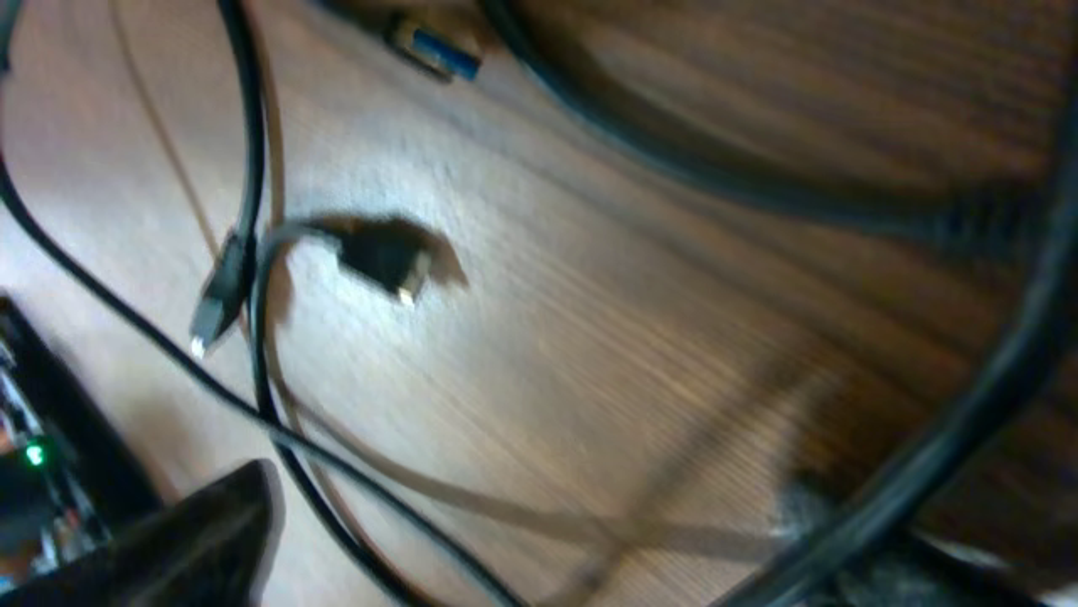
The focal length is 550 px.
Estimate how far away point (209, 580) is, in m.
0.081
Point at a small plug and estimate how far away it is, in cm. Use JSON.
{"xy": [226, 289], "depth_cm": 20.0}
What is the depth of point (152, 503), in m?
0.356
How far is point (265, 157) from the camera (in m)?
0.178
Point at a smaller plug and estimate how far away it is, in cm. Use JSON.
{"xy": [383, 252], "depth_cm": 14.4}
